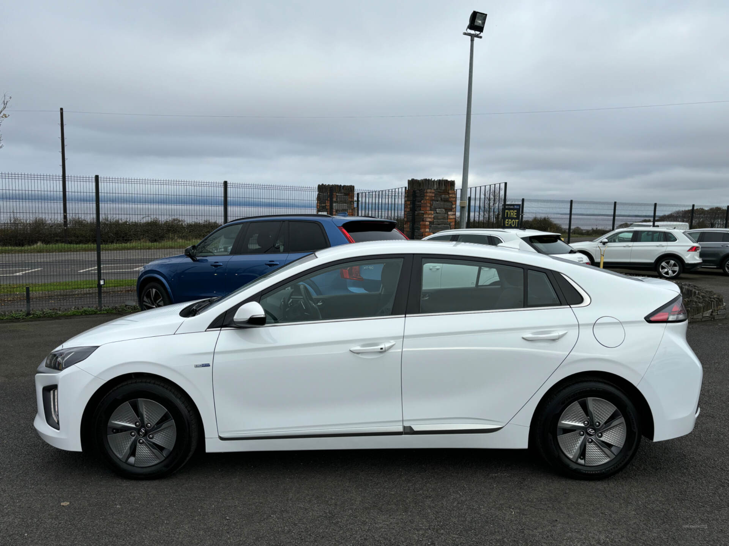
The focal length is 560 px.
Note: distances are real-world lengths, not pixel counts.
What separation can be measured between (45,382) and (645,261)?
17.9m

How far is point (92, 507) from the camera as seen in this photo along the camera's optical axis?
3.34m

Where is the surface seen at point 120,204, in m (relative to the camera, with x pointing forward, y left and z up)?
(11.02, 4.80, 1.35)

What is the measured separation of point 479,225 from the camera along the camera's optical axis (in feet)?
67.8

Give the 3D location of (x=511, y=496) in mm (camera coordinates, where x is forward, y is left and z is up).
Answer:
(3475, -912, -1390)

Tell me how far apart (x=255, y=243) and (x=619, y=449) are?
587 cm

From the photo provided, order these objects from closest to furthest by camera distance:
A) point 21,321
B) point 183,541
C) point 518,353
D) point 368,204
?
point 183,541 → point 518,353 → point 21,321 → point 368,204

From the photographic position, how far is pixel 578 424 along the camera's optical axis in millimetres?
3635

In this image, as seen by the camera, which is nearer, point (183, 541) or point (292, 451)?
point (183, 541)

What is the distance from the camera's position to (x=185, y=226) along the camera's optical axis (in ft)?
38.6

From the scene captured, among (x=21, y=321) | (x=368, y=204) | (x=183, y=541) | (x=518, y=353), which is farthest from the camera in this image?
(x=368, y=204)

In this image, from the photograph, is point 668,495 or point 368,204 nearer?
point 668,495

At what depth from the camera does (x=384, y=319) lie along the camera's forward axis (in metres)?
3.64

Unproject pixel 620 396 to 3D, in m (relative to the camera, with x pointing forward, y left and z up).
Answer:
(3.60, -1.65, -0.79)

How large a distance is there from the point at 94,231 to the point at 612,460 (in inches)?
411

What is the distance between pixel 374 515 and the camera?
10.6 ft

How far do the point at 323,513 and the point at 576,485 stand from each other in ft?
5.45

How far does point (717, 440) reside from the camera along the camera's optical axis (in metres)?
4.38

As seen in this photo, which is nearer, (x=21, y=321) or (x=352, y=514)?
(x=352, y=514)

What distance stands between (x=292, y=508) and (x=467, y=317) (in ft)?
5.24

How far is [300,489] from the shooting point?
3566 mm

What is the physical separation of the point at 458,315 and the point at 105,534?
2.40m

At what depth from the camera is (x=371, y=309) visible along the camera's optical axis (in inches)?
146
